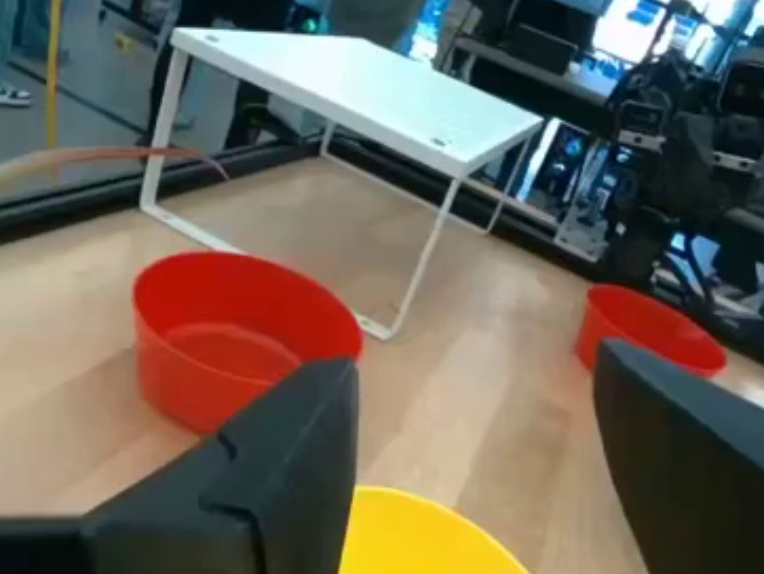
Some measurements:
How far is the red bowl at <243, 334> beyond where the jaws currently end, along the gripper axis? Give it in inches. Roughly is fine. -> Looks like 10 in.
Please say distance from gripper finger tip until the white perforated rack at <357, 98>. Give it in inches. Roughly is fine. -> Around 15 in to the white perforated rack at <357, 98>.
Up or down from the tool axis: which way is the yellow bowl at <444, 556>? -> In the gripper frame, the vertical direction toward the yellow bowl at <444, 556> is down.
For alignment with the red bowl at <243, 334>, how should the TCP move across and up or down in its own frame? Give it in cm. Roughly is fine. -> The alignment correction needed for the red bowl at <243, 334> in the gripper's own frame is 11 cm left and 13 cm down.
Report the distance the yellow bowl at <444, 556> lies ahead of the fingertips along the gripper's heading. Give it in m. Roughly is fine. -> 0.11 m from the fingertips.
